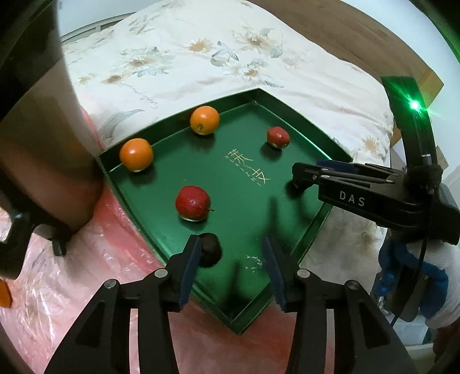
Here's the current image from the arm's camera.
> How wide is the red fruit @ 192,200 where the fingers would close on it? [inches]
1.2
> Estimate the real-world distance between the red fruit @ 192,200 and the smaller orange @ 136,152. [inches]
3.3
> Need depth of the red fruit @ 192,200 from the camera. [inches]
5.9
